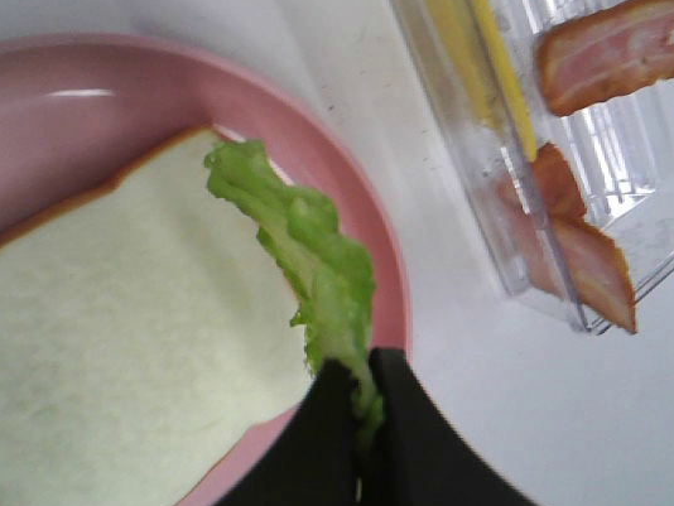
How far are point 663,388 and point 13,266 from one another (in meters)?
0.350

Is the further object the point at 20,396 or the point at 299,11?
the point at 299,11

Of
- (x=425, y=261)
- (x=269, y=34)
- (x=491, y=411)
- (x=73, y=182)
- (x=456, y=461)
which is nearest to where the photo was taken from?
(x=456, y=461)

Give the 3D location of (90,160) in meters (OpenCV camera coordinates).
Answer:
(-0.083, -0.031, 0.214)

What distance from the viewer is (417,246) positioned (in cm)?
28.3

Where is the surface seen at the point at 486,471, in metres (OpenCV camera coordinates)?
(0.019, 0.027, 0.078)

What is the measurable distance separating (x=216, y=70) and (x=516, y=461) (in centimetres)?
24.3

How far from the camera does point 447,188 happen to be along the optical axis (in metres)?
0.287

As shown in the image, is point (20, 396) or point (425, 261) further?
point (425, 261)

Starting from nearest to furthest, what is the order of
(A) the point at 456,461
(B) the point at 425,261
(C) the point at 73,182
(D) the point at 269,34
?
(A) the point at 456,461, (C) the point at 73,182, (D) the point at 269,34, (B) the point at 425,261

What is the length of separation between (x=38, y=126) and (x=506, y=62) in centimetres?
16.2

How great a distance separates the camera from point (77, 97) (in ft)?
0.674

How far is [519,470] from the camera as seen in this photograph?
32.4cm

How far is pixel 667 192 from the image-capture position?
34.0cm

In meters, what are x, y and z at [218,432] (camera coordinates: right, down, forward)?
(-0.040, 0.061, 0.219)

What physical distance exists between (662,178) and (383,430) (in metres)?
0.318

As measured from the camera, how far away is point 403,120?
10.76 inches

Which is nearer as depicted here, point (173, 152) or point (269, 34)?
point (173, 152)

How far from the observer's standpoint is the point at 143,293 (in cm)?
20.1

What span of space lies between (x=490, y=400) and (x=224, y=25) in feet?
0.698

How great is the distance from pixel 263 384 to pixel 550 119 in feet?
0.640

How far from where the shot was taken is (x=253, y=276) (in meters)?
0.219

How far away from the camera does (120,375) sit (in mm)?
201
